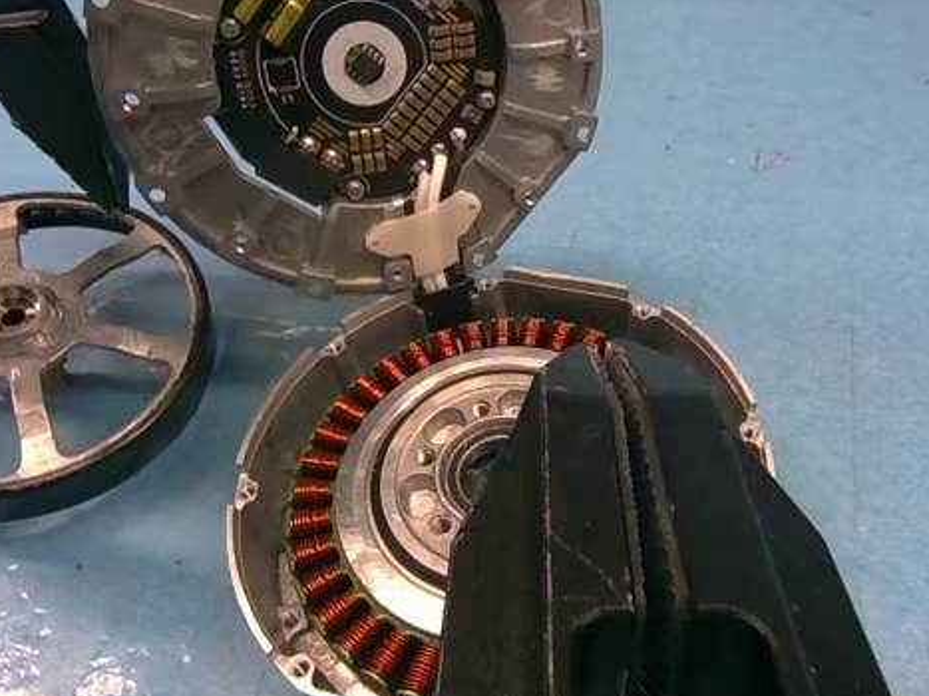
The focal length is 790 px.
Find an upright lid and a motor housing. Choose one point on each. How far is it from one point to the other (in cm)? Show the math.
Upright lid: pixel (343, 42), depth ≈ 14.9 cm
Motor housing: pixel (361, 539), depth ≈ 14.3 cm
Gap across the image ≈ 9.3 cm
Depth gap = 14.9 - 14.3 = 0.6 cm
Straight-line distance = sqrt(gap across the image^2 + depth gap^2) = sqrt(9.3^2 + 0.6^2) = 9.3 cm
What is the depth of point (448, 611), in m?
0.062
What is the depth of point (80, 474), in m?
0.176
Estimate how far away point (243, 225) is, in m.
0.156
